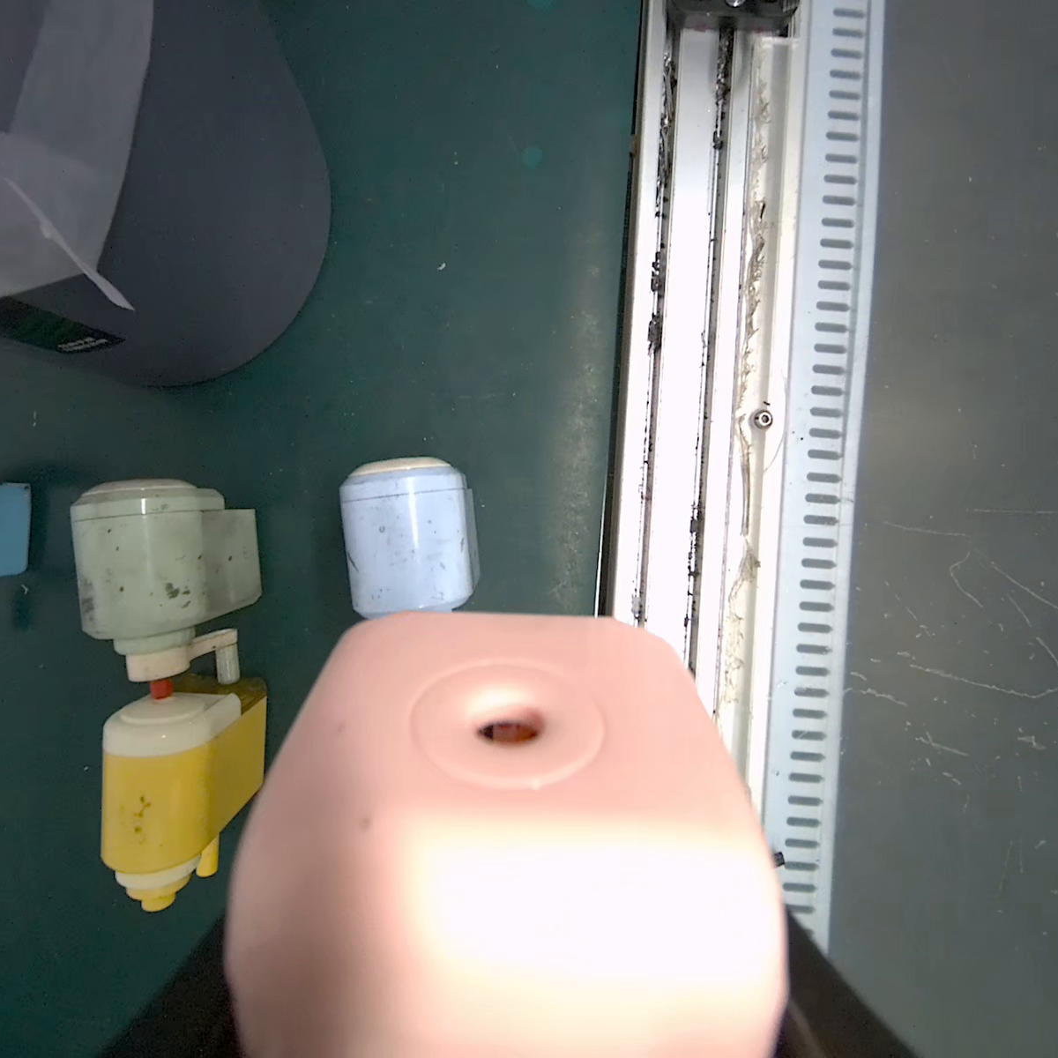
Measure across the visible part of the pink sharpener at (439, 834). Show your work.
Physical size ~ 5.5 cm
Edge pixels: (243, 834), (763, 834)
Size in pixels = 763 - 243 = 520 px
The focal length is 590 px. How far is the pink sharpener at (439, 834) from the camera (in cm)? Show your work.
Distance from the camera = focal length * physical size / size in pixels = 590 * 5.5 / 520 = 6.2 cm
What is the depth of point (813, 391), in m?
0.325
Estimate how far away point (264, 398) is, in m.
0.340
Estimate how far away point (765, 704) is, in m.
0.326
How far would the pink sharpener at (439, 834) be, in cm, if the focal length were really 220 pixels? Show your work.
Distance from the camera = focal length * physical size / size in pixels = 220 * 5.5 / 520 = 2.3 cm
